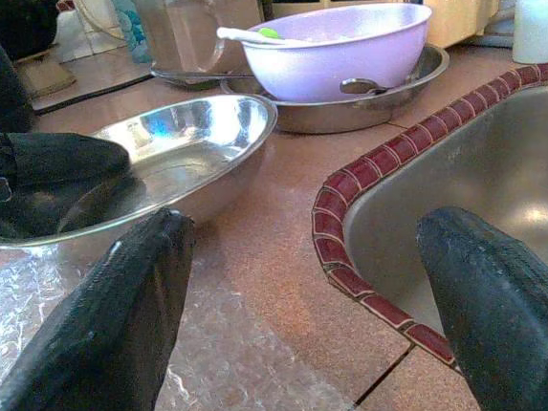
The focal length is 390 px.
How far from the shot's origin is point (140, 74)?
56.0 cm

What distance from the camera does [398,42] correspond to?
0.807ft

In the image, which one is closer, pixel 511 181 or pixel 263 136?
pixel 263 136

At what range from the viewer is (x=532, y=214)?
366mm

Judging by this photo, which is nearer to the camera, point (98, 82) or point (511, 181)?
point (511, 181)

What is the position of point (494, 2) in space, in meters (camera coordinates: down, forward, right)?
(-0.214, 0.394, 0.233)

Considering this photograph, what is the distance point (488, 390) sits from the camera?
0.072 m

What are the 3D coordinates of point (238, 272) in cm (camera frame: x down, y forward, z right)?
(3.0, 17.1, -1.6)

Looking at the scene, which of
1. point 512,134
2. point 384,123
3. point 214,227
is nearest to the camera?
point 214,227

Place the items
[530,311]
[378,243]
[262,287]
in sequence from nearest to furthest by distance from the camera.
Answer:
1. [530,311]
2. [262,287]
3. [378,243]

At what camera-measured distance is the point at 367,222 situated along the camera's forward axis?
0.232 meters

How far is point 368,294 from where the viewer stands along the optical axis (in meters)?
0.153

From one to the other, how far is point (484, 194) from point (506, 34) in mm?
185

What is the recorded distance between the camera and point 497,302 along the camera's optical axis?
6.6 cm

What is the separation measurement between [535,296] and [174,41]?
40.9 centimetres

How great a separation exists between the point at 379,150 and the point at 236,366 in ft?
0.564

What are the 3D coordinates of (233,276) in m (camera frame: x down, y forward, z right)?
(0.031, 0.169, -0.018)

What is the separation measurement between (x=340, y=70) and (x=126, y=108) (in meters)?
0.277

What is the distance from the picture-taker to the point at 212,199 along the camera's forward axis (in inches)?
6.50

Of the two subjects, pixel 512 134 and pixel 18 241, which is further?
pixel 512 134

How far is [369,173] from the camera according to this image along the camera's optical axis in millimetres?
239

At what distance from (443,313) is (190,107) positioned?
0.725ft

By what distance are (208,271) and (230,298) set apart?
0.021m
